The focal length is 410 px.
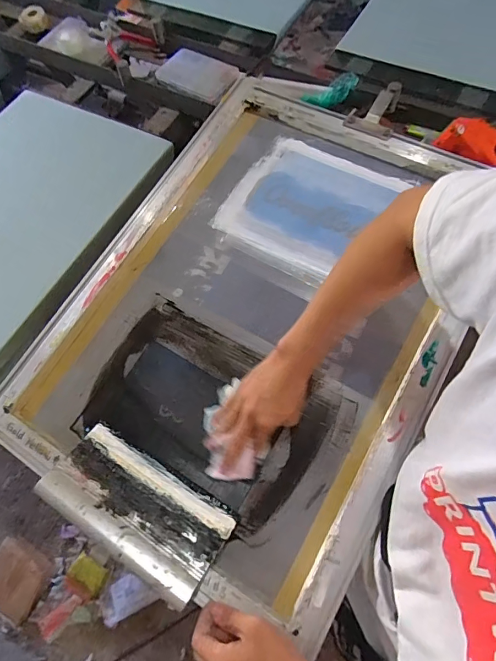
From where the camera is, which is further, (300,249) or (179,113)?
(179,113)

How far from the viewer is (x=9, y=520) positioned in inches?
55.91

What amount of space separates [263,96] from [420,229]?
1.616ft

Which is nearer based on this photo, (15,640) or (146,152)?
(146,152)

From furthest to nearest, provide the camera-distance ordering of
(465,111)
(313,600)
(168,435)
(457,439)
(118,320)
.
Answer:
(465,111), (118,320), (168,435), (313,600), (457,439)

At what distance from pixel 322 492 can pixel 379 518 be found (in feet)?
0.242

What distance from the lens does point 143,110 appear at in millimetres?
892

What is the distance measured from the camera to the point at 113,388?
0.610 m

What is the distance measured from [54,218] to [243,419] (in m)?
0.558

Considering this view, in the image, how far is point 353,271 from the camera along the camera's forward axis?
1.574 ft

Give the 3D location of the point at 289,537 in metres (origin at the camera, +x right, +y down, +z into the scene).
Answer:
(0.052, 0.262, 0.532)

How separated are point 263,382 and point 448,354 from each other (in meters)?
0.250

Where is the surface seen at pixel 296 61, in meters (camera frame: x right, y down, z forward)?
(0.250, -1.381, 2.047)

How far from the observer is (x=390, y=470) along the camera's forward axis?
514mm

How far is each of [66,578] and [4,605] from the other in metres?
0.178

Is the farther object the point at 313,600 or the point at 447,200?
the point at 313,600

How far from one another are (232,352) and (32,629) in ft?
4.218

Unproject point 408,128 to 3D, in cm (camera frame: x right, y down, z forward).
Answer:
(31.2, -39.4, 78.9)

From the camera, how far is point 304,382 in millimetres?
539

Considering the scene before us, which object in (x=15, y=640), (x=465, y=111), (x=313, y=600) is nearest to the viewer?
(x=313, y=600)

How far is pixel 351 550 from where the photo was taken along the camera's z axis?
0.495 metres

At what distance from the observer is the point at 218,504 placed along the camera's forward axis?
540 mm

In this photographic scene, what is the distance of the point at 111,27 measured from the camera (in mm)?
925
